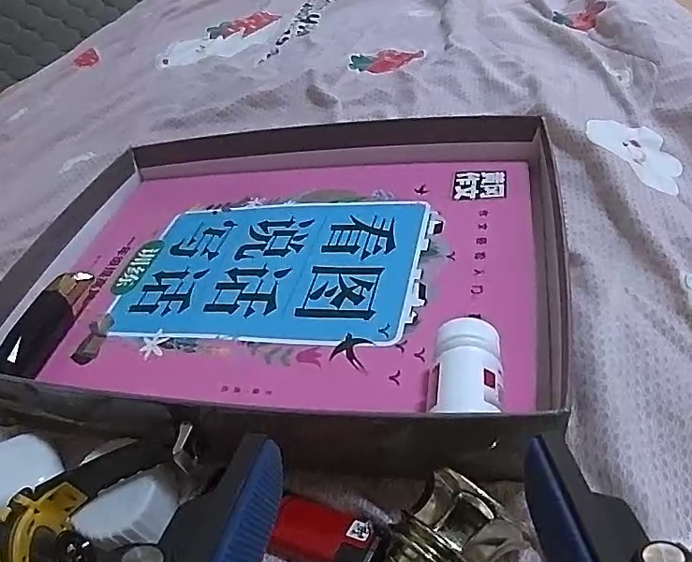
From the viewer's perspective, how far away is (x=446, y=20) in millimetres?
574

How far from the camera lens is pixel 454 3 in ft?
1.95

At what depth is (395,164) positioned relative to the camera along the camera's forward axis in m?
0.37

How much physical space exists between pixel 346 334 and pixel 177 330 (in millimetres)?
89

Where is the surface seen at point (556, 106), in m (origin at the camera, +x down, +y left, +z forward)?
(-0.131, -0.153, 0.392)

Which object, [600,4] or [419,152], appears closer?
[419,152]

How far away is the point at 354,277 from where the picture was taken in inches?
11.30

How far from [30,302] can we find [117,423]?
0.466ft

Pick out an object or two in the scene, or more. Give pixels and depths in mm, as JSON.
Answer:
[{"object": "brass knob", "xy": [454, 535], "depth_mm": 156}, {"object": "white bottle", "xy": [467, 364], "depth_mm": 194}]

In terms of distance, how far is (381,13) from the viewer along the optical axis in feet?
2.10

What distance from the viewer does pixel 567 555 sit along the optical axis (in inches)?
3.24

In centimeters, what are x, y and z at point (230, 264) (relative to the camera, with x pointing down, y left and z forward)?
(-0.9, 6.4, 31.6)

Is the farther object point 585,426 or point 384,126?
point 384,126

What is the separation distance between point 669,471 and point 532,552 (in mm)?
58

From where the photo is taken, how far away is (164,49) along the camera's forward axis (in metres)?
0.70

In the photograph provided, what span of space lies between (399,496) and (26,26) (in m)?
1.00

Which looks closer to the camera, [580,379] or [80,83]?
[580,379]

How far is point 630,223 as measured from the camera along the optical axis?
28.1cm
